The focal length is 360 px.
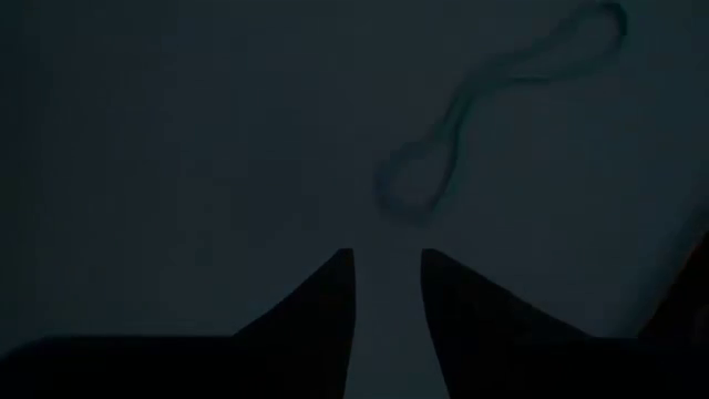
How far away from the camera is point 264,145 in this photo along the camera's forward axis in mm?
164

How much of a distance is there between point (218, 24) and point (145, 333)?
0.147 metres

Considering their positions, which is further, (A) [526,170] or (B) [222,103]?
(A) [526,170]

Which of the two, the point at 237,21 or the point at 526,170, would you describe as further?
the point at 526,170

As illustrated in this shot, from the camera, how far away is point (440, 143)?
0.174 m

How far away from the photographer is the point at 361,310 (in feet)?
0.599

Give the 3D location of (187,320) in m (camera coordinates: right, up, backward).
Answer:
(-0.083, -0.058, -0.173)

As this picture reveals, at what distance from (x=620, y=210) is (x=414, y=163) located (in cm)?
11.7

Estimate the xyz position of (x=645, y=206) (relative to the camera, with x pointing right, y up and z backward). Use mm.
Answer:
(155, -3, -192)

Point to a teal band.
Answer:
(443, 156)

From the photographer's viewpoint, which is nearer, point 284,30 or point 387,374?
point 284,30

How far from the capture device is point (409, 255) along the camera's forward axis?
18.1 cm

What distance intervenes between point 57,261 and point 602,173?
26.9 centimetres

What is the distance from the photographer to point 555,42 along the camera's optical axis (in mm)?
172

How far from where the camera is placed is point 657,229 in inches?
7.67

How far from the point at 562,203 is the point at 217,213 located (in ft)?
0.568

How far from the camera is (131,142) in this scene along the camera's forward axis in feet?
0.517

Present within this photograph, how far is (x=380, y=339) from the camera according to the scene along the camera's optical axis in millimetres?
186
